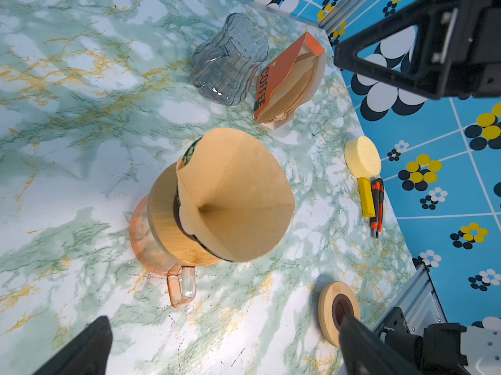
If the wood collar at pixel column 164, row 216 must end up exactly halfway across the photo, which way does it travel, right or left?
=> right
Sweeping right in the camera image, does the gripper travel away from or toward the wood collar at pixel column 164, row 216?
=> away from
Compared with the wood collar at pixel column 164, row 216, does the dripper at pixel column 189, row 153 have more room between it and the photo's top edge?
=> no
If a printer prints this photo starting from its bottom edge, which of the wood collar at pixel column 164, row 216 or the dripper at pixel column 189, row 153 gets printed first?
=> the wood collar
